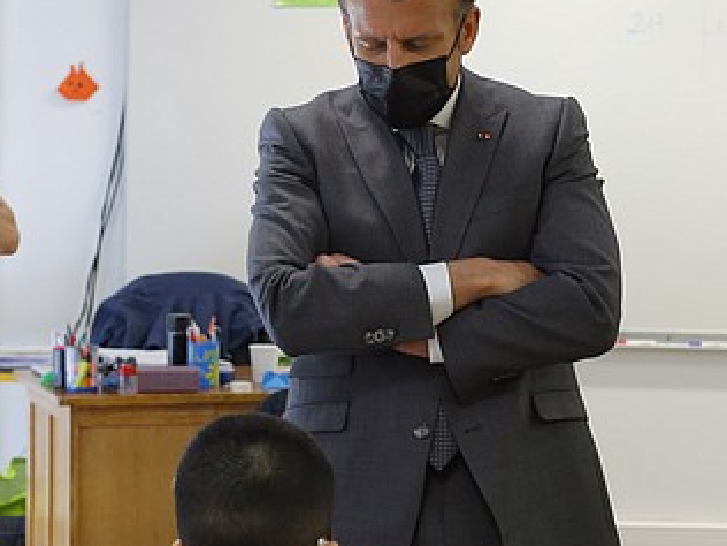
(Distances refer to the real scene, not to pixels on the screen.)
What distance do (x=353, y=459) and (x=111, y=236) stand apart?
413 cm

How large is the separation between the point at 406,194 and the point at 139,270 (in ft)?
13.0

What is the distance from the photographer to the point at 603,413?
655cm

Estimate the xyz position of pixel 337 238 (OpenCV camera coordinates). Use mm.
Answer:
(-36, -47, 2629)

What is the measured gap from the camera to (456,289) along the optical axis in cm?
250

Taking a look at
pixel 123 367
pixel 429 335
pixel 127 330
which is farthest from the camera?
pixel 127 330

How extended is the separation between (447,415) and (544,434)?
0.45 feet

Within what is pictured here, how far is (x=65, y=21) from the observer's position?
653 cm

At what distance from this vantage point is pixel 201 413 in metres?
4.89

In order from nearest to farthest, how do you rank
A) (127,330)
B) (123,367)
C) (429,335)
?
(429,335), (123,367), (127,330)

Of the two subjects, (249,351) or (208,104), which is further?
(208,104)

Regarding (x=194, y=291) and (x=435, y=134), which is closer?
(x=435, y=134)

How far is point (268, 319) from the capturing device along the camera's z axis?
2.55 meters

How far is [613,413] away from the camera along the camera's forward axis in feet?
21.5

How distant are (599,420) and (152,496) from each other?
7.09ft

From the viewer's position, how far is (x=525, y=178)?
8.50 ft

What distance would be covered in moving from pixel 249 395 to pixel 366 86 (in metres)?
2.46

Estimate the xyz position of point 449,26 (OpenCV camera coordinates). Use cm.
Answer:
(11, -32, 249)

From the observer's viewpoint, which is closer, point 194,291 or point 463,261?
point 463,261

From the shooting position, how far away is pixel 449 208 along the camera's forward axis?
2.58 meters

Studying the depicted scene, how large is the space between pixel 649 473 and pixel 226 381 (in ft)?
6.66

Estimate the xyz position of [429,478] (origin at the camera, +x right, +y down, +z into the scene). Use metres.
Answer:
(0.09, 0.27, 2.50)

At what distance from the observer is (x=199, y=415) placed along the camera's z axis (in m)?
4.91
